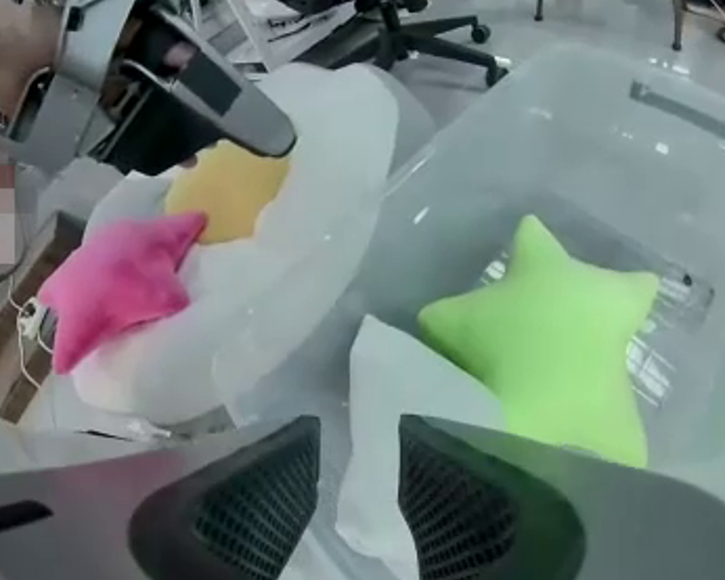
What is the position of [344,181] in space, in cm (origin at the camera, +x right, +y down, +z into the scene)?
(-2.5, -14.8, 41.5)

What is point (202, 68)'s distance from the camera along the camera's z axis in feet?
0.431

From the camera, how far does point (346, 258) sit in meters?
0.315

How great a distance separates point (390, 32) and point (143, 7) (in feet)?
3.152

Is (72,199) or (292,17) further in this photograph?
(72,199)

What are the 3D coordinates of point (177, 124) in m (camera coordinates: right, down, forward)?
(-0.122, -0.105, 0.172)

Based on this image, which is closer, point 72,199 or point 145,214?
point 145,214

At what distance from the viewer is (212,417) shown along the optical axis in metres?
0.402

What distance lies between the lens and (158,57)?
0.406 feet

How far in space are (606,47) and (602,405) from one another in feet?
3.776

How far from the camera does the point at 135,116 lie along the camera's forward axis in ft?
0.518

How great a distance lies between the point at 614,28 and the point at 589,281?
3.956ft

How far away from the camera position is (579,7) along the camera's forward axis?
0.858 meters

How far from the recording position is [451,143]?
0.321 m

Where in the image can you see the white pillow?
[397, 400]

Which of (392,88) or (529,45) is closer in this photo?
(392,88)

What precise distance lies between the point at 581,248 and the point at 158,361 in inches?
28.57

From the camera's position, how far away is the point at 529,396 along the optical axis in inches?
12.46
